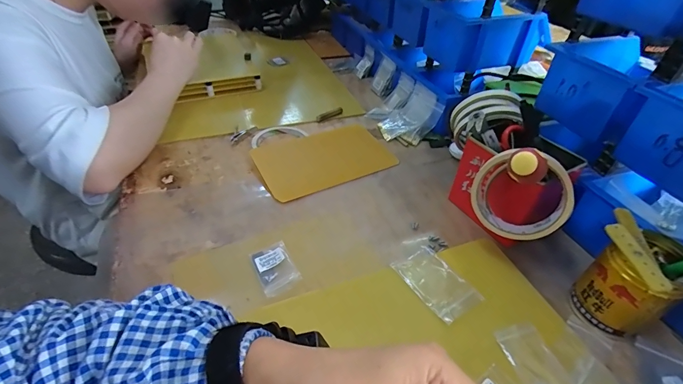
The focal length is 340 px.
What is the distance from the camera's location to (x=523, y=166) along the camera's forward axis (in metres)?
0.266

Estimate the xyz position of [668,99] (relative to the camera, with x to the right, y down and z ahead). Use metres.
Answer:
(0.294, -0.083, 0.307)

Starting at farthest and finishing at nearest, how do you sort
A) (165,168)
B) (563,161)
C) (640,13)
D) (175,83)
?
(175,83)
(165,168)
(563,161)
(640,13)

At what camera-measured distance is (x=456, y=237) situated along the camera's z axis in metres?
0.413

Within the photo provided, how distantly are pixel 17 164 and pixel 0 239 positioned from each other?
1.144 metres

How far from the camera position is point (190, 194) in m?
0.453

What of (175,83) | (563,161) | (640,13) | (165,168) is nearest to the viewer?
(640,13)

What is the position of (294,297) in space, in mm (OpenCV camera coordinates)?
(-47, 106, 343)

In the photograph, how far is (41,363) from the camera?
0.208 meters

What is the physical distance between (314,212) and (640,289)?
32.6 cm

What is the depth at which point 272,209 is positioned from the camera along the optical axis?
0.442 metres

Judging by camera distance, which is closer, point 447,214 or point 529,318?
point 529,318

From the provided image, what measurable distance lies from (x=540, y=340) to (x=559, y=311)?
45mm

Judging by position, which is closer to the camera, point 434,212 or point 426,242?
point 426,242

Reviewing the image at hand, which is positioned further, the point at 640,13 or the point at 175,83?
the point at 175,83

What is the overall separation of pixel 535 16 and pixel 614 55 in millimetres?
123

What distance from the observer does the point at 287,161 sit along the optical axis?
1.598 ft

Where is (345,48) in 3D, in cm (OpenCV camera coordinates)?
(1.1, -37.6, 89.2)

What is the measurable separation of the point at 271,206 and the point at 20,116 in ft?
1.048

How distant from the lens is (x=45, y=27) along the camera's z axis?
503 mm

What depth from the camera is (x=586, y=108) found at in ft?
1.251

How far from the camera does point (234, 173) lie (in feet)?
1.592

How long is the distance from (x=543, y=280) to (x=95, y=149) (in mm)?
526
